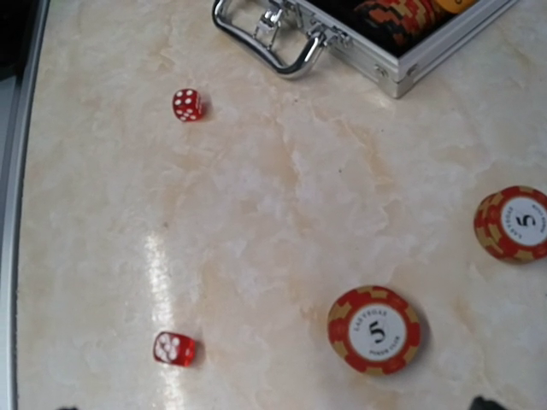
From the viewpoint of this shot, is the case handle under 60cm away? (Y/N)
Y
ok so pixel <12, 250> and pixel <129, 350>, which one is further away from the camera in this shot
pixel <12, 250>
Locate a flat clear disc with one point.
I can't spot any flat clear disc.
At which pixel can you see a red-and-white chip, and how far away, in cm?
<374, 329>, 19cm
